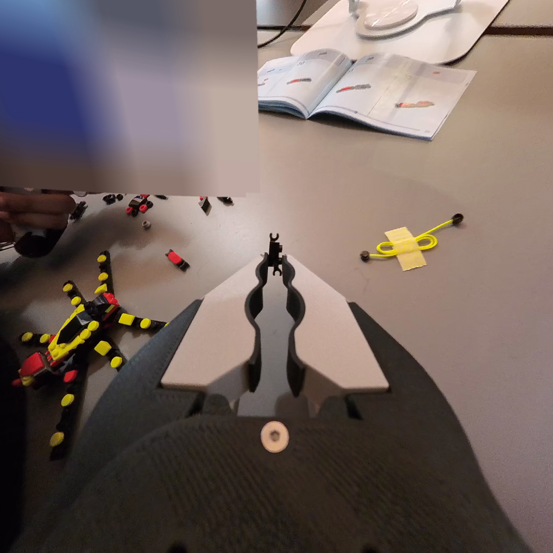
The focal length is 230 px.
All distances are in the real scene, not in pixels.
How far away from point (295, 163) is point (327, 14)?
1.034 feet

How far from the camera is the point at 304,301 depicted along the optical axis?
9.5 cm

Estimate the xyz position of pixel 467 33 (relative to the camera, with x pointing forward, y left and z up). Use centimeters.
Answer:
(25.0, -20.6, 26.1)

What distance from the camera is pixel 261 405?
0.484 ft

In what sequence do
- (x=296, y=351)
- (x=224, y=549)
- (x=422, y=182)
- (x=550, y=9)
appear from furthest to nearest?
(x=550, y=9)
(x=422, y=182)
(x=296, y=351)
(x=224, y=549)

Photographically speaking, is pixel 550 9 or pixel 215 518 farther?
pixel 550 9

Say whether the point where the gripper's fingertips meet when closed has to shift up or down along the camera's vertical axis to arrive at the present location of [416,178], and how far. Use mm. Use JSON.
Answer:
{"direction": "up", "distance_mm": 67}

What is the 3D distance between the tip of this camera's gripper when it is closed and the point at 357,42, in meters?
0.340

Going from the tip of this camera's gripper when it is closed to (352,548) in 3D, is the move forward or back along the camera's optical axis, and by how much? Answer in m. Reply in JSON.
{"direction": "back", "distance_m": 0.116}

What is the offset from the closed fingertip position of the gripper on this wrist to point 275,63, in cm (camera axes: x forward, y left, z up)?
(17.2, 0.1, 28.4)

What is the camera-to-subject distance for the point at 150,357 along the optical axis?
7.1 cm

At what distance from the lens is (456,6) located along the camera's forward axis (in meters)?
0.275

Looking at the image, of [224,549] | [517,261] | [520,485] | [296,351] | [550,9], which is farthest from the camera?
[550,9]

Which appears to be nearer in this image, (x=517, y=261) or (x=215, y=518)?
(x=215, y=518)

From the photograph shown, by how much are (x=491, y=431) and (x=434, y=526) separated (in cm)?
11.7

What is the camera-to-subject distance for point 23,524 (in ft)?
0.499

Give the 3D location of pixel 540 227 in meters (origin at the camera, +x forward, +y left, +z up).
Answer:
(0.151, -0.172, 0.032)

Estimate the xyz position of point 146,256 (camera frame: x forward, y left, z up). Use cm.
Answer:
(23.2, 13.0, 2.0)

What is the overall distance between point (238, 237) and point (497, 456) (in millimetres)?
213

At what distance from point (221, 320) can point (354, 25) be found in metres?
0.452

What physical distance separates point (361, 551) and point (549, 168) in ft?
0.836

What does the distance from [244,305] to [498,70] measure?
0.331 meters

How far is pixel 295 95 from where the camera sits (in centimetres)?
26.2

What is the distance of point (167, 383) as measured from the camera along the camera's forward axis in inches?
2.52

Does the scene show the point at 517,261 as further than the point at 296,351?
Yes

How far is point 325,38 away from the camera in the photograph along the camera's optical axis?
1.068ft

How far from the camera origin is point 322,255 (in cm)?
18.3
